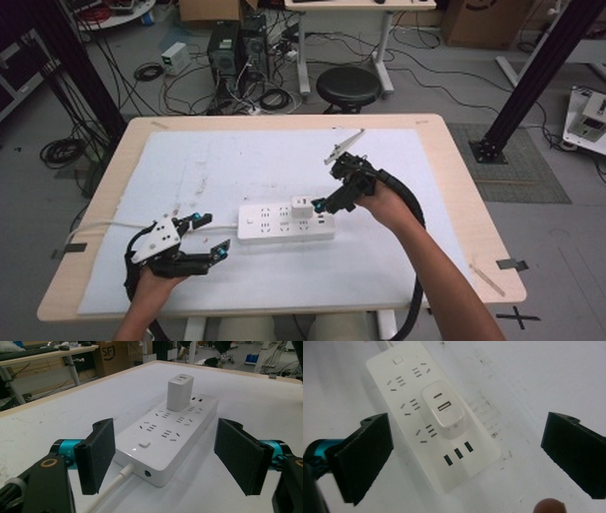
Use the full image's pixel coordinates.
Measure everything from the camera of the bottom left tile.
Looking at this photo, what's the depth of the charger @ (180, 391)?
0.241 m
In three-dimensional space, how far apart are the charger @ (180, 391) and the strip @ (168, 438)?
0.081 m
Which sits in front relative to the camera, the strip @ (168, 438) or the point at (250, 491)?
The point at (250, 491)
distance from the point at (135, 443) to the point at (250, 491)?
0.144 m
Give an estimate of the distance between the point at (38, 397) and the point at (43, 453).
2.248 m
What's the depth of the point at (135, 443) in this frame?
0.201 m
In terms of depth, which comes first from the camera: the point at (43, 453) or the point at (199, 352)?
The point at (43, 453)
